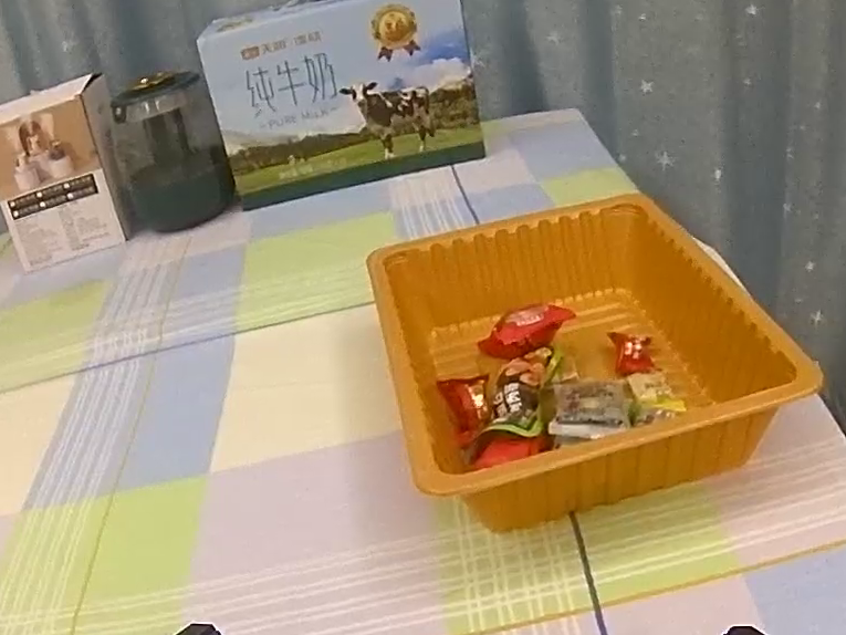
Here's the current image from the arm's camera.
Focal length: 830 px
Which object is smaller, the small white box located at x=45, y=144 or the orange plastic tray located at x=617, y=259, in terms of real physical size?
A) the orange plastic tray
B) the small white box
B
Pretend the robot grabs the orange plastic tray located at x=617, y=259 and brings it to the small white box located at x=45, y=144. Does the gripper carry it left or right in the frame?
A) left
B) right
A
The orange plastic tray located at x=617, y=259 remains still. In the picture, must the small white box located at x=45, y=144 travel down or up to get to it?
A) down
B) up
A
